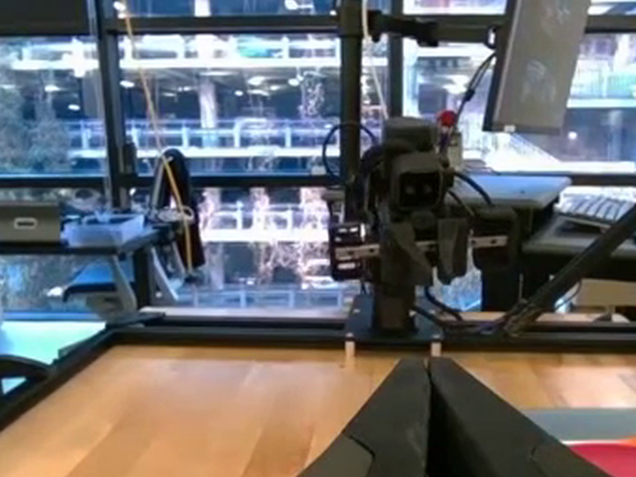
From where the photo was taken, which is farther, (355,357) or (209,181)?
(209,181)

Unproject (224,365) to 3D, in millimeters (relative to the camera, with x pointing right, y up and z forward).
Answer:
(-110, -150, 721)

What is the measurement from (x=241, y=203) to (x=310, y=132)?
1.629 feet

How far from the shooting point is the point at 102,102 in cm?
307.2

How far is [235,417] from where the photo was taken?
582mm

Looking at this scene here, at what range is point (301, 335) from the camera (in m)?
0.78

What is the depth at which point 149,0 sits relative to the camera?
303.5 centimetres

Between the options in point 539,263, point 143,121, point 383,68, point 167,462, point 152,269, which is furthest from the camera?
point 143,121

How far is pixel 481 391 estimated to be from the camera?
85 millimetres

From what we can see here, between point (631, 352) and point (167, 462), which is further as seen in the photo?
point (631, 352)

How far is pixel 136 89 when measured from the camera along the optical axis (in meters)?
3.09

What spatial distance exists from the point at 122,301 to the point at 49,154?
4.086 ft

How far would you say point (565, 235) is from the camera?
3.717ft

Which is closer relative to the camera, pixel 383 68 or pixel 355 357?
pixel 355 357

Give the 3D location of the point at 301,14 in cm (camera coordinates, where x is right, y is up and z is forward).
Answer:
(-7.4, 106.2, 297.6)

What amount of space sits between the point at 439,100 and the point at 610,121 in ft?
2.83

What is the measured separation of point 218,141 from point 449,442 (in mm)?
3105

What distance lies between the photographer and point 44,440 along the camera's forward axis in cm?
54.3

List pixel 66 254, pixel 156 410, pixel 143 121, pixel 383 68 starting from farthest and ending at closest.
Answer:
pixel 143 121
pixel 383 68
pixel 66 254
pixel 156 410

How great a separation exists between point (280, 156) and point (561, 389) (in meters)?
2.54

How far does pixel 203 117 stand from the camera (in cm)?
309.1

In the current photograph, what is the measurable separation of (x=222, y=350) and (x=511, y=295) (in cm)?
59.7

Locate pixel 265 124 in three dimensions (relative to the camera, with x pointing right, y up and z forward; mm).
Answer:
(-252, 553, 3061)
